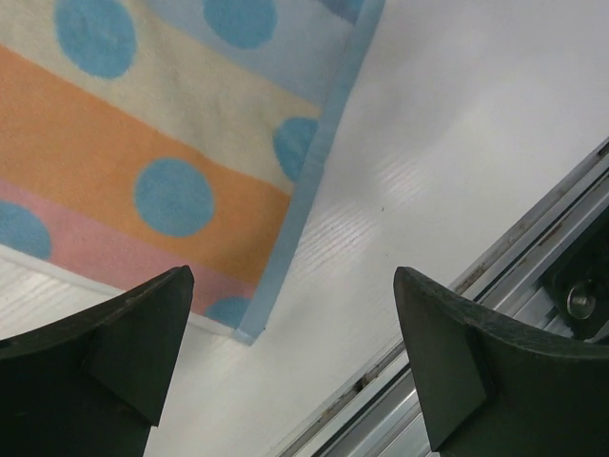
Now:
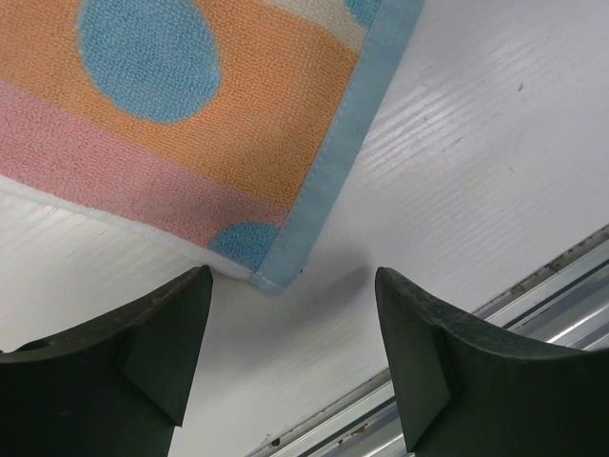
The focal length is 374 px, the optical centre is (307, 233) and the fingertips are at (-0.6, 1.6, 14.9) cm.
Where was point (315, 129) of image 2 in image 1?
[270, 238]
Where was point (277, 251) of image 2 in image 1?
[249, 314]
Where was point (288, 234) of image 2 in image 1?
[256, 303]
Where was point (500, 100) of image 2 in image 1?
[373, 217]
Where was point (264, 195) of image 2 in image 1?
[240, 278]
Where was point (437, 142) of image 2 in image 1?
[341, 241]
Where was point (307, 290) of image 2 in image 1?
[269, 343]
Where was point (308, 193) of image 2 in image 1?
[267, 276]
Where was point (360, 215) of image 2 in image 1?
[299, 289]
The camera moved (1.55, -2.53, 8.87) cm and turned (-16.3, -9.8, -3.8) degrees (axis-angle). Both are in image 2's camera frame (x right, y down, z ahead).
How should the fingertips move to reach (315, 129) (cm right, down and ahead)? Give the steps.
Match in image 1: (270, 238)
Lens distortion: small
With the camera's turn undone = (270, 238) rotated by (16.3, 9.8, 3.8) degrees = (338, 129)
Disparity in x = 338 − 315 = 23 px
Pixels from centre = 338 − 307 = 31 px
Depth = (focal length × move right − pixels from centre × move ahead) / disparity = (374 × 1.55 − 31 × 8.87) / 23 = (579.7 − 274.97) / 23 = 304.73 / 23 = 13.2 cm
Right of the camera = (x − centre x) × depth / focal length = (315 − 307) × 13.2 / 374 = 0.3 cm
Down from the camera = (y − centre y) × depth / focal length = (129 − 233) × 13.2 / 374 = -3.7 cm
From the fingertips = (right, down, depth) − fingertips = (0.3, -3.7, 13.2) − (-0.6, 1.6, 14.9) = (0.9, -5.3, -1.7) cm
Between the fingers? no
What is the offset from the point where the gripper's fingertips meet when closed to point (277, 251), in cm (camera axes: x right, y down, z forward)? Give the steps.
Match in image 1: (249, 314)
Lens distortion: small
With the camera's turn undone = (249, 314) rotated by (16.3, 9.8, 3.8) degrees = (313, 204)
Disparity in y = 204 − 251 = -47 px
Pixels from centre = 204 − 233 = -29 px
Depth = (focal length × move down − pixels from centre × move ahead) / disparity = (374 × (-2.53) − (-29) × 8.87) / (-47) = (-946.22 − (-257.23)) / (-47) = -688.99 / (-47) = 14.7 cm
Right of the camera = (x − centre x) × depth / focal length = (277 − 307) × 14.7 / 374 = -1.2 cm
Down from the camera = (y − centre y) × depth / focal length = (251 − 233) × 14.7 / 374 = 0.7 cm
From the fingertips = (right, down, depth) − fingertips = (-1.2, 0.7, 14.7) − (-0.6, 1.6, 14.9) = (-0.6, -0.9, -0.2) cm
Between the fingers? maybe
